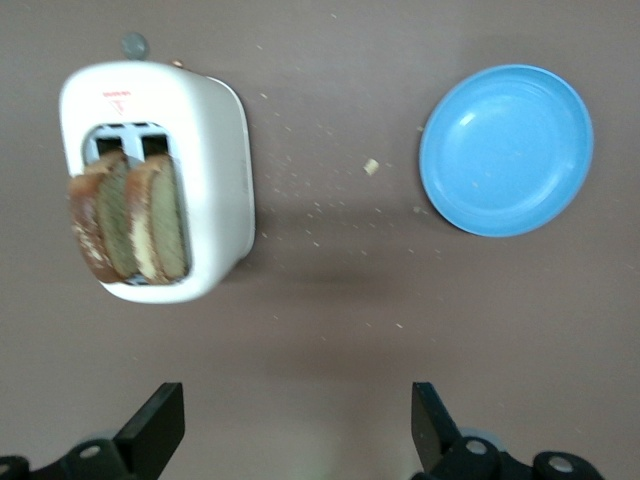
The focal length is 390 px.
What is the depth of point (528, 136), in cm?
46.3
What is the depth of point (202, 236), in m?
0.359
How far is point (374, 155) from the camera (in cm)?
48.7
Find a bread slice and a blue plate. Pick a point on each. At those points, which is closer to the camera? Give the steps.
Bread slice: pixel (150, 190), depth ~ 29.9 cm
Blue plate: pixel (507, 144), depth ~ 46.7 cm
Depths: 29.9 < 46.7
Closer: bread slice
